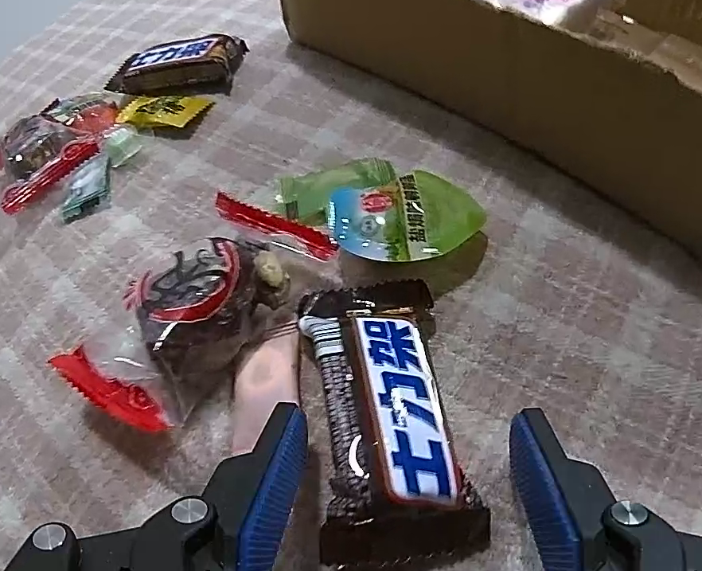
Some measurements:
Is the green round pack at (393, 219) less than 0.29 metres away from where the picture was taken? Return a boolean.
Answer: True
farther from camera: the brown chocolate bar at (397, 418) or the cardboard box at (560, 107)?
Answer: The cardboard box
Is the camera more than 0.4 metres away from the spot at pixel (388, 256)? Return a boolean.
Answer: False
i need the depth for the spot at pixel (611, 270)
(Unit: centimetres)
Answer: 15.1 centimetres
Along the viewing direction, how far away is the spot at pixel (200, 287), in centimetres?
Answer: 13.1 centimetres
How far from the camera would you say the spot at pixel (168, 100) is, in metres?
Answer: 0.228 metres
